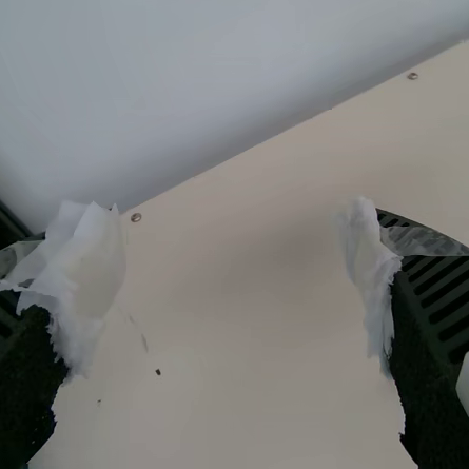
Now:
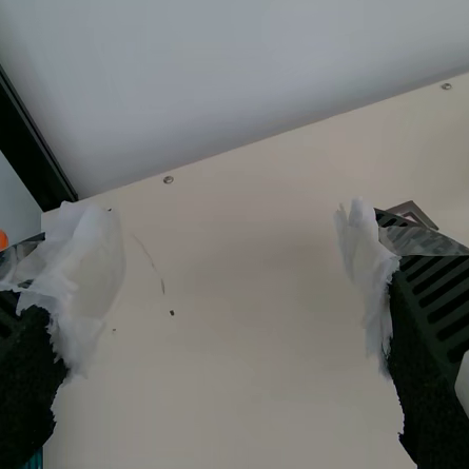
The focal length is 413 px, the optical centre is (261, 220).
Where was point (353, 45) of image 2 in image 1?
[311, 44]
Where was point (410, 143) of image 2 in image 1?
[382, 144]
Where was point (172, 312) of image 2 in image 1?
[152, 367]
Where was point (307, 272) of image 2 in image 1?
[289, 304]
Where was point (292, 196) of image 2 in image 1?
[265, 218]
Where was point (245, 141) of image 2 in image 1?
[209, 157]
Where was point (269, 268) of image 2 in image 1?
[249, 304]
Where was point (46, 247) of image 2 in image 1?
on the gripper
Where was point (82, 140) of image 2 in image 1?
[33, 182]
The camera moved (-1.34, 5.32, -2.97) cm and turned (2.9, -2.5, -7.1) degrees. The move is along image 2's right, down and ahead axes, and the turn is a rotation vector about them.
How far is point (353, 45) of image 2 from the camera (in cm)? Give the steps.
Same point in image 1: (311, 44)
Lens distortion: small
Corrected for the turn = (311, 44) rotated by (-2.9, 2.5, 7.1) degrees = (348, 75)
Disparity in y = 75 - 45 = 30 px
Pixels from centre = 75 - 220 = -145 px
Depth = (focal length * move down - pixels from centre * move ahead) / disparity = (413 * 5.32 - (-145) * (-2.97)) / 30 = (2197.16 - 430.65) / 30 = 1766.51 / 30 = 58.9 cm
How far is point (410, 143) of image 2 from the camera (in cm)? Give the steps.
Same point in image 1: (382, 144)
Lens distortion: small
Corrected for the turn = (382, 144) rotated by (-2.9, 2.5, 7.1) degrees = (408, 181)
Disparity in y = 181 - 143 = 38 px
Pixels from centre = 181 - 220 = -39 px
Depth = (focal length * move down - pixels from centre * move ahead) / disparity = (413 * 5.32 - (-39) * (-2.97)) / 38 = (2197.16 - 115.83) / 38 = 2081.33 / 38 = 54.8 cm
